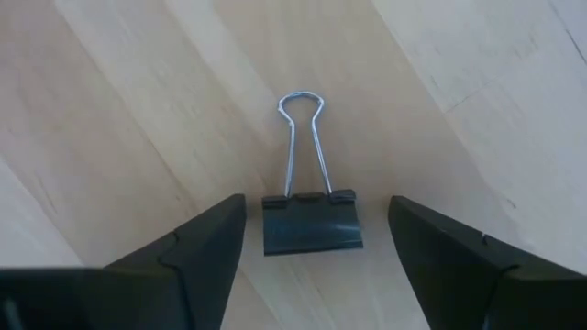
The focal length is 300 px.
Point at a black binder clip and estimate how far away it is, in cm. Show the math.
Pixel: (310, 220)
Edge pixels: (301, 91), (313, 251)
Span in pixels = sqrt((313 - 301)^2 + (251 - 91)^2) = 160 px
Physical span: about 5.7 cm
Distance from the camera = focal length * physical span / span in pixels = 300 * 5.7 / 160 = 10.7 cm
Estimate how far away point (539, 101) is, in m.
0.111
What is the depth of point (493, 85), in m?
0.110
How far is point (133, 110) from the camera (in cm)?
11.0
